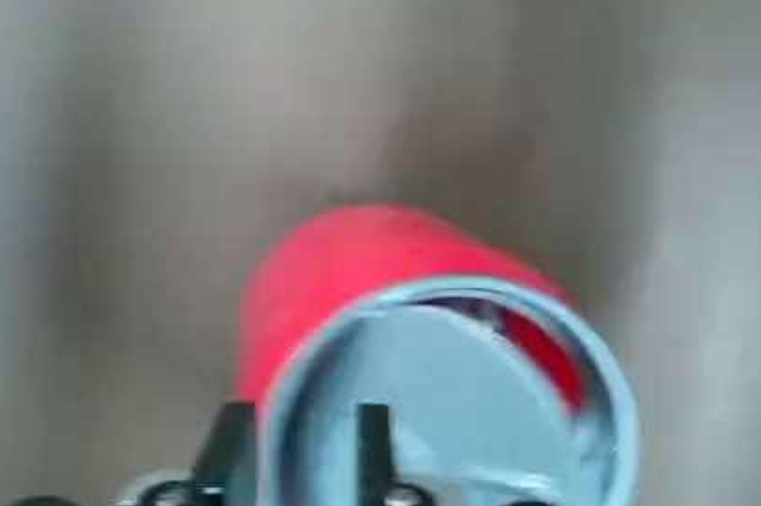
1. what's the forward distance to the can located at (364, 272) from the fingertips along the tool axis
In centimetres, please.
17.8 centimetres
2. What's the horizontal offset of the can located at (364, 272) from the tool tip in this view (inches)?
Right 0.5 inches
